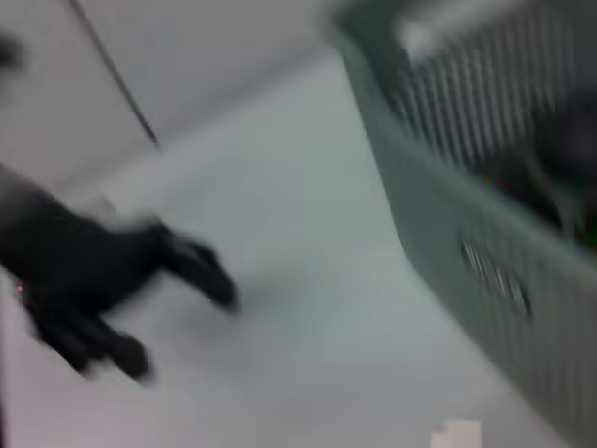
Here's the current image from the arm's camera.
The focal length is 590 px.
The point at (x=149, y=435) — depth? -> 44.0 centimetres
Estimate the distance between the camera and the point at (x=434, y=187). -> 31.5 centimetres
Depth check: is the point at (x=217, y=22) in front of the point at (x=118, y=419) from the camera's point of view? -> no
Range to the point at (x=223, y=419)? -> 42.9 centimetres
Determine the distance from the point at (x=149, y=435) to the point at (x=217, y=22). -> 52.6 centimetres
